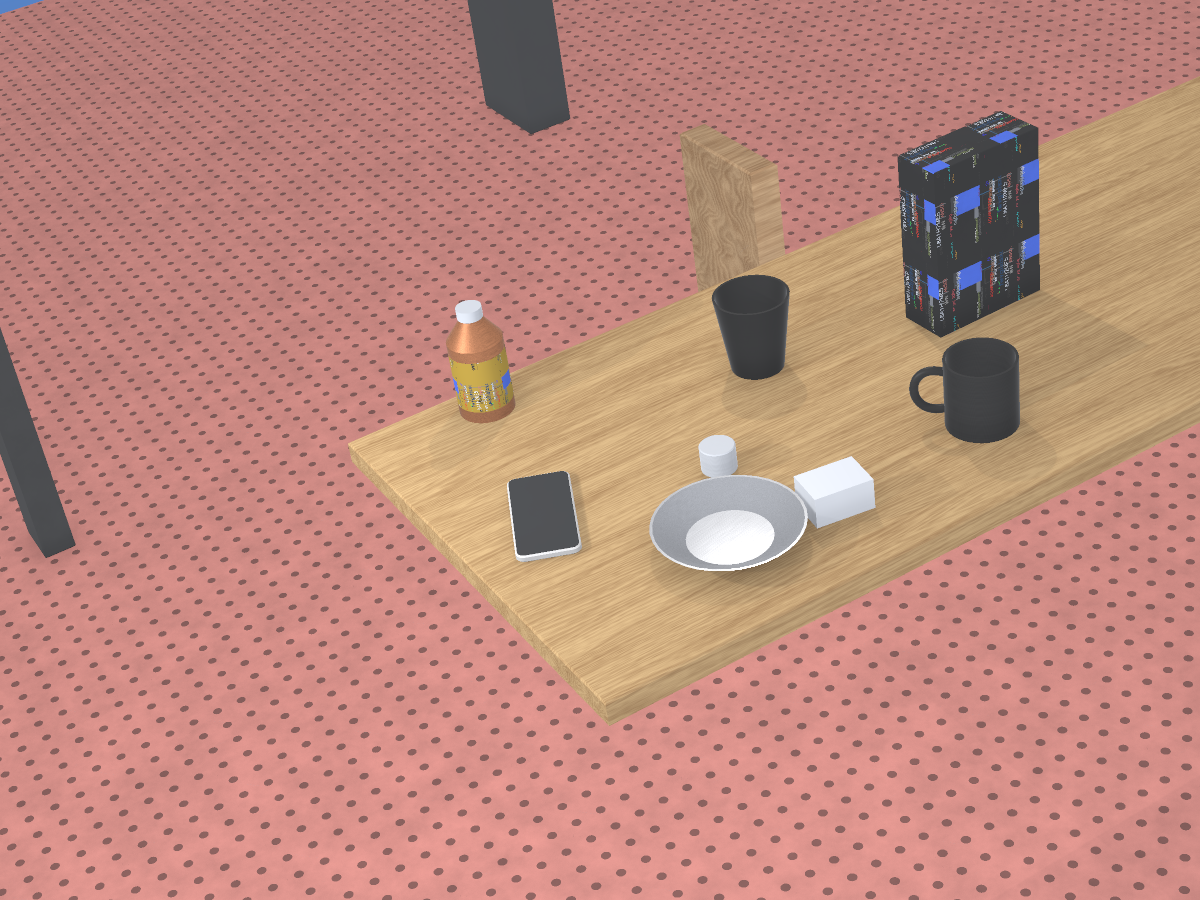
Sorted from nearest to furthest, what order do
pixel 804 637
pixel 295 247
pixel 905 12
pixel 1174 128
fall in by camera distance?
pixel 1174 128 → pixel 804 637 → pixel 295 247 → pixel 905 12

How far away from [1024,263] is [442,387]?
1975 mm

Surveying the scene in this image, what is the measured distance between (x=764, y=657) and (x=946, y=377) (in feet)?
4.17

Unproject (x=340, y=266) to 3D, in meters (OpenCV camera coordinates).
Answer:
(-0.594, -0.420, 4.687)

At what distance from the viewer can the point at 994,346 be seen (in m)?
2.22

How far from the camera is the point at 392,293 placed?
455.2 centimetres

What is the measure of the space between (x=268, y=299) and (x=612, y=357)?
2298 mm

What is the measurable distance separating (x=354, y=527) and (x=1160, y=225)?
1.79m

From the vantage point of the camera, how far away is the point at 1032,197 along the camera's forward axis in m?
2.37

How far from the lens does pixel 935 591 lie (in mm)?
3466

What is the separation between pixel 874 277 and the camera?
2.52 m

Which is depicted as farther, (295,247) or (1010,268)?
(295,247)

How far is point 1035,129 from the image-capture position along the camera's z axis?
91.45 inches

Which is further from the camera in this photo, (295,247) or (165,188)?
(165,188)

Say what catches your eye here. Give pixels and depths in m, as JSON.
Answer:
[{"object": "phone", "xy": [543, 516], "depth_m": 2.187}, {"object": "cylinder", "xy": [718, 456], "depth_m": 2.199}]

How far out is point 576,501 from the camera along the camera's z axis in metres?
2.22

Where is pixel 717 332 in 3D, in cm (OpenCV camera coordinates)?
(14.1, -14.1, 246.3)

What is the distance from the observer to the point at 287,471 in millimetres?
4023
